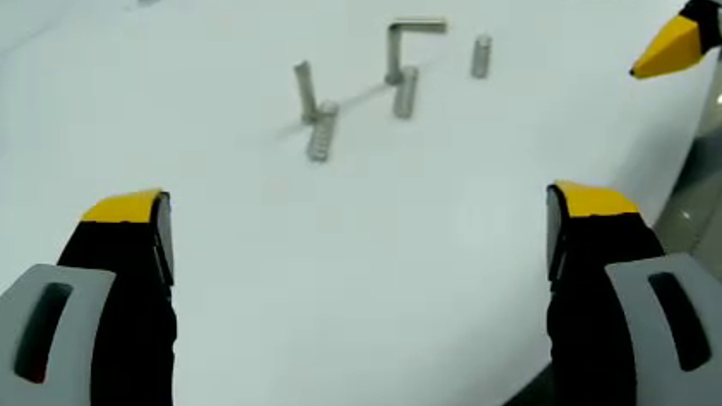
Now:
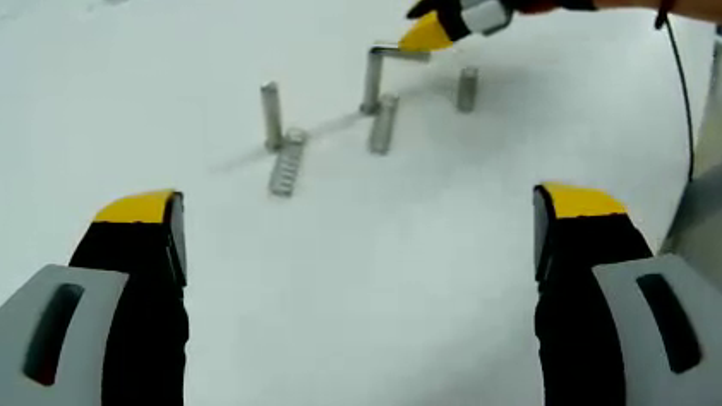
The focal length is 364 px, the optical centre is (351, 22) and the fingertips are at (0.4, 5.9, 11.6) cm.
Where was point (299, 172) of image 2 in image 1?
[333, 141]
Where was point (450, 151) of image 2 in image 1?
[468, 114]
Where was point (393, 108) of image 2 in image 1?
[414, 78]
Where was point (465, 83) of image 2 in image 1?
[480, 51]
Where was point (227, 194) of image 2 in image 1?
[267, 165]
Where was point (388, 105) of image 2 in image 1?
[410, 75]
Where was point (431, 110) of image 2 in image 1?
[450, 77]
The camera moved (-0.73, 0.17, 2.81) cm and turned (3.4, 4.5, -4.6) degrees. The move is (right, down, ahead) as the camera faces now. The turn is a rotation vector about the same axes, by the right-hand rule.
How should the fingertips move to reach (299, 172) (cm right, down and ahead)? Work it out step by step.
In image 1: (333, 141)
Lens distortion: small
Without the rotation = (333, 141) rotated by (-3.4, -4.5, 4.6) degrees = (293, 163)
Shift in y = 163 − 172 = -9 px, too small to triangulate
Estimated depth ≈ 23.6 cm
Right of the camera ≈ -3.6 cm
Down from the camera ≈ 10.5 cm
Offset = (right, down, depth) − fingertips = (-3.6, 10.5, 23.6) − (0.4, 5.9, 11.6) = (-4.0, 4.6, 12.0) cm
Would closing now pinch that exact spot? no
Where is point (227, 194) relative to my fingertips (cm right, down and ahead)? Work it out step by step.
In image 1: (267, 165)
Lens distortion: too large to triangulate
Estimated depth ≈ 21.3 cm
Right of the camera ≈ -8.3 cm
Down from the camera ≈ 11.5 cm
Offset = (right, down, depth) − fingertips = (-8.3, 11.5, 21.3) − (0.4, 5.9, 11.6) = (-8.7, 5.6, 9.7) cm
Would closing now pinch that exact spot? no
